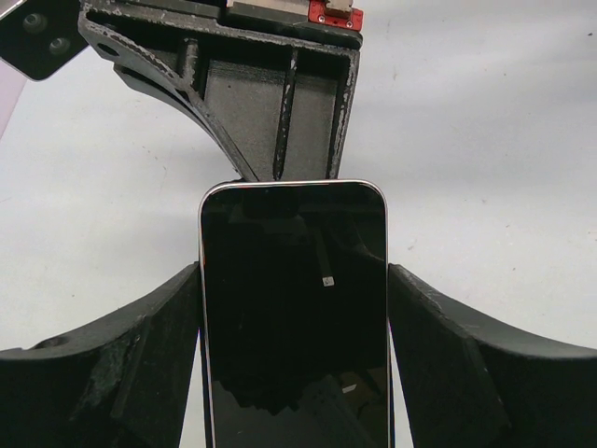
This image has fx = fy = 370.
Compute the depth of the spot at pixel (73, 361) in camera coordinates. I need it in centimeters.
=> 6.1 centimeters
What is the depth value of the spot at pixel (372, 87) (centimeters)?
=> 33.5 centimeters
Let me know the depth of the spot at pixel (441, 169). I need it in centimeters.
=> 29.1 centimeters
